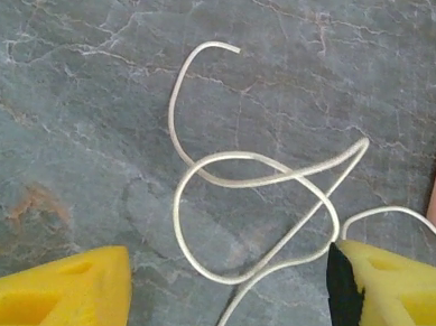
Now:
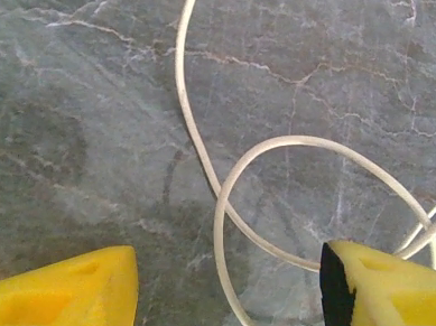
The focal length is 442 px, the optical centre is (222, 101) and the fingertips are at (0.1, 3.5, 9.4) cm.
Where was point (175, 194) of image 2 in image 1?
[161, 159]
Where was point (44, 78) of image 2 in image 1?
[81, 85]
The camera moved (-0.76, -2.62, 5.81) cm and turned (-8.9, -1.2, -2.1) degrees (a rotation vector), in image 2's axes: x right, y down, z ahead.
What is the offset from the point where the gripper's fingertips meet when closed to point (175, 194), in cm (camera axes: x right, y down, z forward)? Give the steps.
Same point in image 1: (161, 159)
Lens distortion: small
Without the rotation = (161, 159) rotated by (8.9, 1.2, 2.1) degrees = (170, 88)
Disparity in y = 88 - 194 = -106 px
Pixels from centre = 88 - 101 = -13 px
Depth = (focal length * move down - pixels from centre * move ahead) / disparity = (442 * (-2.62) - (-13) * 5.81) / (-106) = (-1158.04 - (-75.53)) / (-106) = -1082.51 / (-106) = 10.2 cm
Right of the camera = (x - centre x) * depth / focal length = (175 - 222) * 10.2 / 442 = -1.1 cm
Down from the camera = (y - centre y) * depth / focal length = (194 - 101) * 10.2 / 442 = 2.1 cm
From the fingertips = (right, down, depth) - fingertips = (-1.1, 2.1, 10.2) - (0.1, 3.5, 9.4) = (-1.2, -1.4, 0.8) cm
Between the fingers? maybe
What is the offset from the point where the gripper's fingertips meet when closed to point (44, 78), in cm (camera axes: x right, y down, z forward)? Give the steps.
Same point in image 1: (81, 85)
Lens distortion: small
Without the rotation = (81, 85) rotated by (8.9, 1.2, 2.1) degrees = (91, 11)
Disparity in y = 11 - 78 = -67 px
Pixels from centre = 11 - 101 = -90 px
Depth = (focal length * move down - pixels from centre * move ahead) / disparity = (442 * (-2.62) - (-90) * 5.81) / (-67) = (-1158.04 - (-522.9)) / (-67) = -635.14 / (-67) = 9.5 cm
Right of the camera = (x - centre x) * depth / focal length = (44 - 222) * 9.5 / 442 = -3.8 cm
Down from the camera = (y - centre y) * depth / focal length = (78 - 101) * 9.5 / 442 = -0.5 cm
From the fingertips = (right, down, depth) - fingertips = (-3.8, -0.5, 9.5) - (0.1, 3.5, 9.4) = (-3.9, -4.0, 0.1) cm
Between the fingers? no
